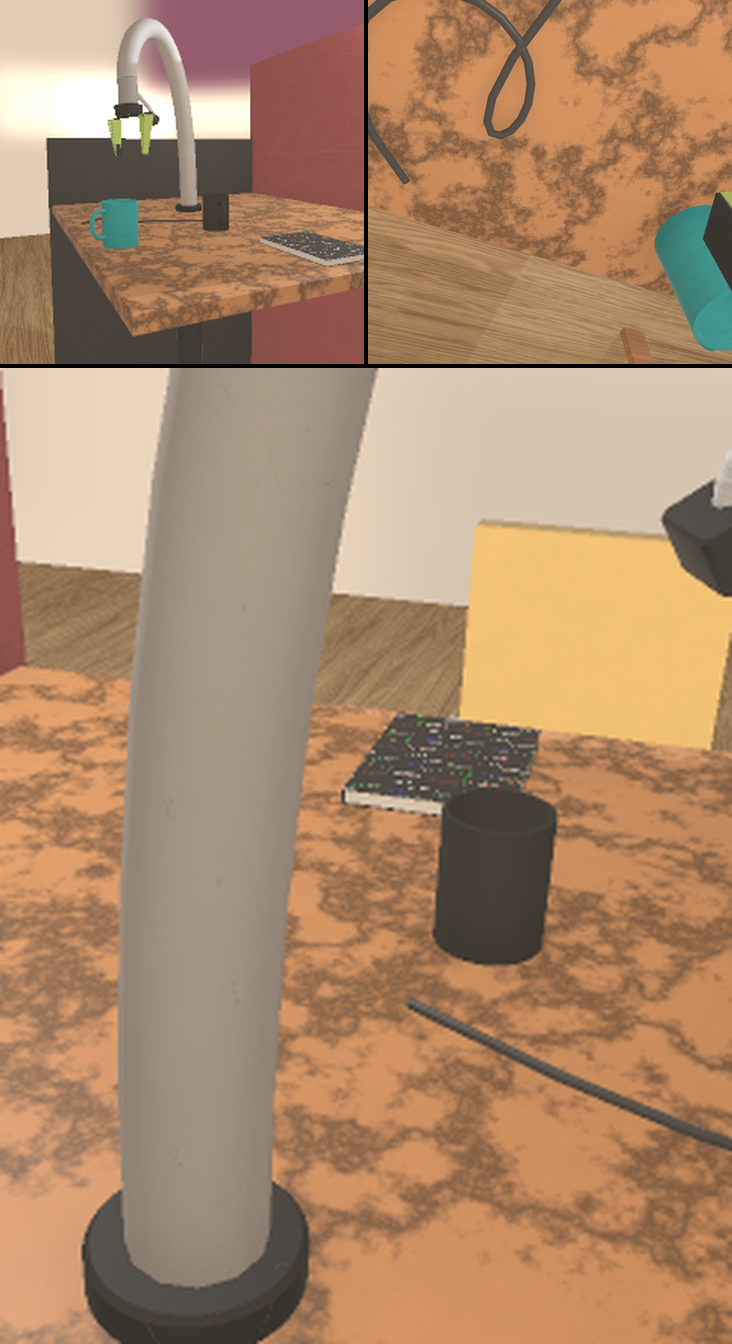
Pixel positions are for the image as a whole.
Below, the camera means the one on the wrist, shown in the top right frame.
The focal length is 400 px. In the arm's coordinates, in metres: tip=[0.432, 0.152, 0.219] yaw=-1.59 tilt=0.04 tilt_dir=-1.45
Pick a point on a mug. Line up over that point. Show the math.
Mug: at (701, 283)
Going straight down, the gripper lands at: (514, 48)
Offset right in the image ≈ 0.135 m
Offset up in the image ≈ -0.162 m
Image right, in the arm's axes = (cos(yaw), sin(yaw)) = (cos(-1.59), sin(-1.59)) = (-0.019, -1.000)
Image up, in the arm's axes = (-sin(yaw), cos(yaw)) = (1.000, -0.019)
Move = offset right × image right + offset up × image up = 0.135 × (-0.019, -1.000) + (-0.162) × (1.000, -0.019) = (-0.165, -0.132) m
New position = tip + move = (0.432, 0.152) + (-0.165, -0.132) = (0.267, 0.020) m
Length of the move = √((-0.165)² + (-0.132)²) = 0.211 m
Lined up before moving (within 0.02 m)? 0.211 ≥ 0.02, so no
